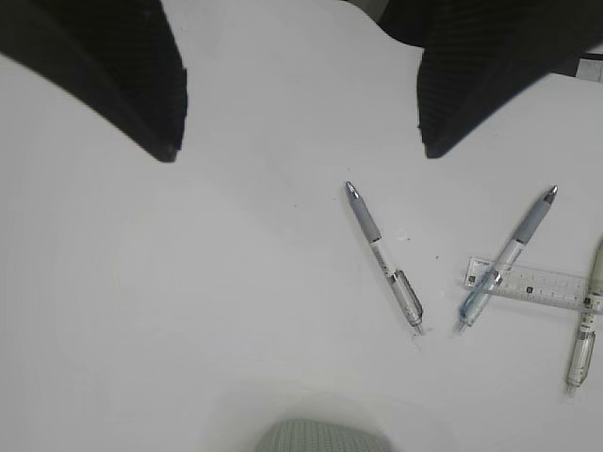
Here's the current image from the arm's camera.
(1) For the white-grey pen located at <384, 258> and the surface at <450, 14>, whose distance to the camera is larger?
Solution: The white-grey pen located at <384, 258> is further away.
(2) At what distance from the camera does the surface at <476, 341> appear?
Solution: It's 41.6 cm away.
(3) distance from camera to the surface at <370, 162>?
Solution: Somewhere near 39.7 cm.
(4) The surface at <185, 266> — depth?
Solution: Estimated at 40.7 cm.
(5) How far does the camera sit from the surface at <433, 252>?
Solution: Somewhere near 40.6 cm.
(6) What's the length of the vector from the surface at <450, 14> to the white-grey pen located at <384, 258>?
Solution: Looks like 31.1 cm.
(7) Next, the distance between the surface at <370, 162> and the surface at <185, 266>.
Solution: They're about 18.5 cm apart.
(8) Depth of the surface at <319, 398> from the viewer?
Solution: About 42.2 cm.
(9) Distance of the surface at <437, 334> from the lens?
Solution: Estimated at 41.5 cm.
